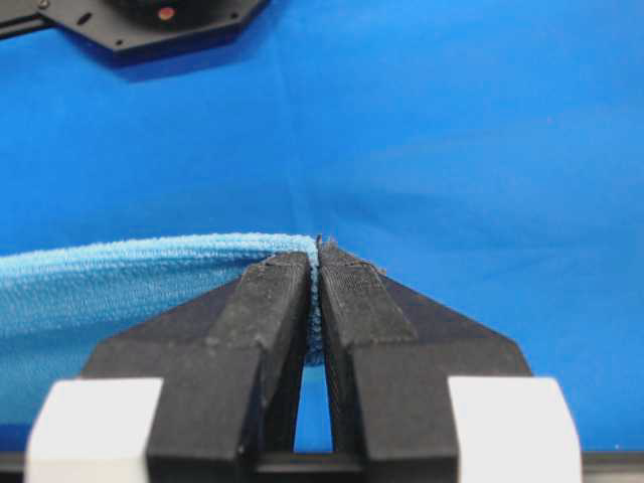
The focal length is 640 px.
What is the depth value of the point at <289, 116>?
Depth: 0.363 metres.
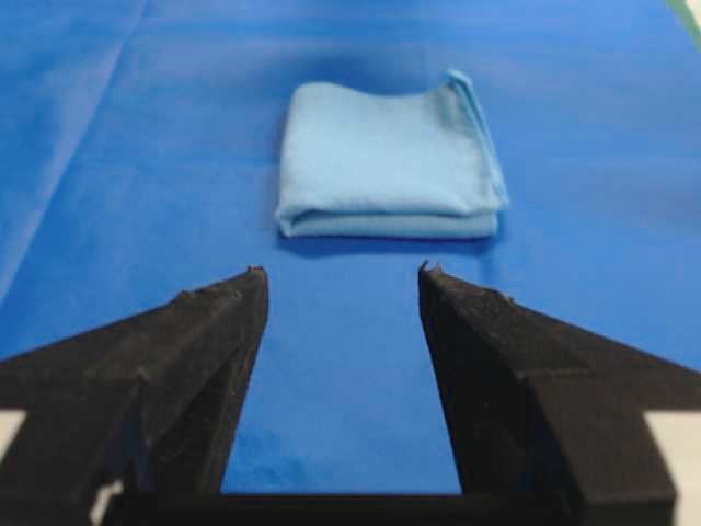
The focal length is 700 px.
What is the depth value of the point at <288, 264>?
Depth: 0.413 metres.
